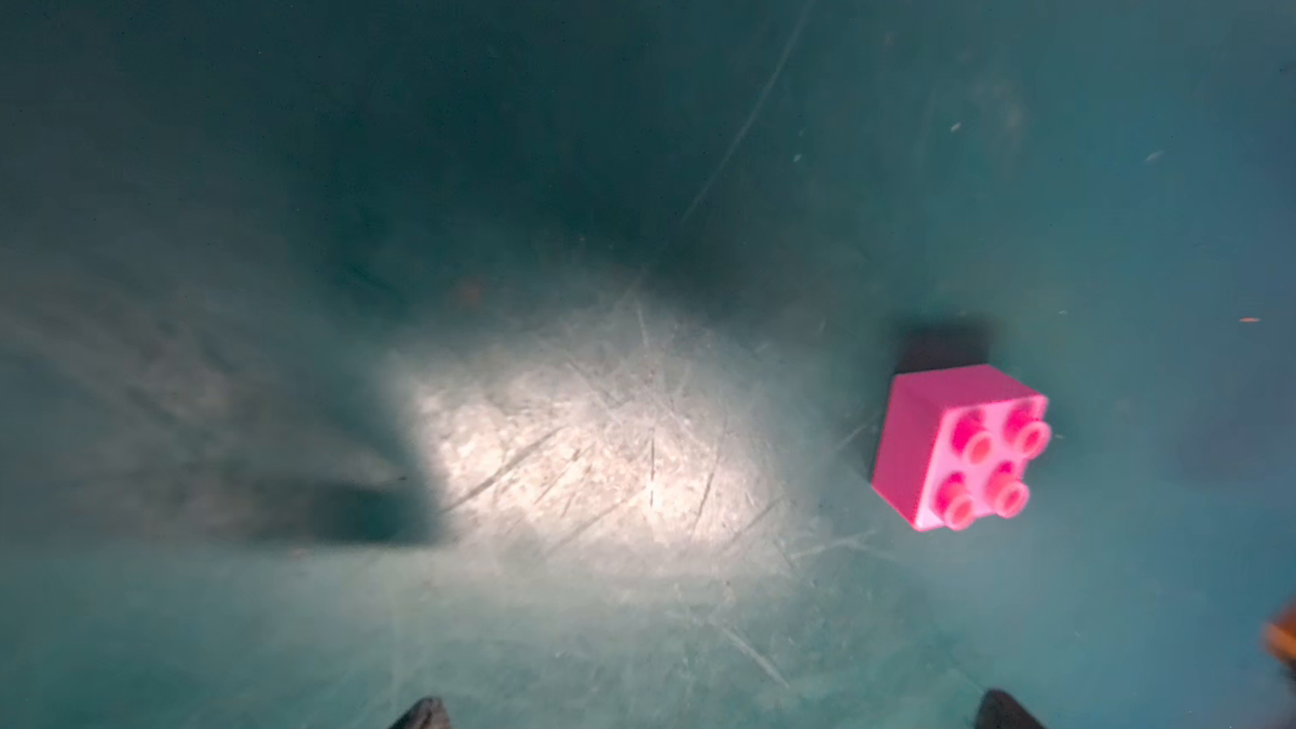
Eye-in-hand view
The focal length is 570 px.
[request] Give your best guess for how wide the pink brick near (962,437) is.
[reply] The pink brick near (962,437) has a width of 1.4 inches.
